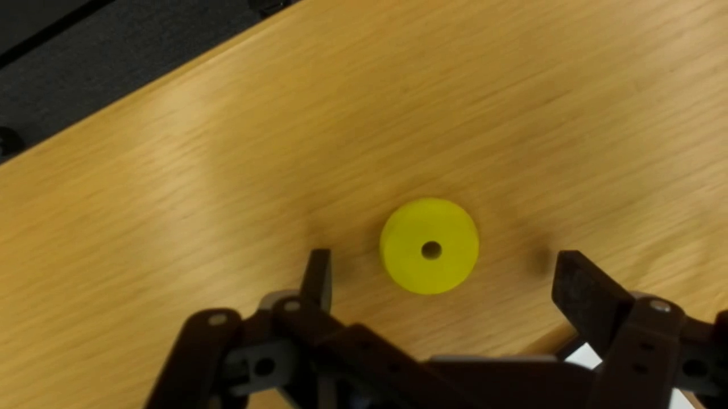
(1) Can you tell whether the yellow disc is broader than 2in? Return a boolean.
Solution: false
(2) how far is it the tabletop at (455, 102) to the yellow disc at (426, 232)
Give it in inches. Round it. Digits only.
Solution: 2
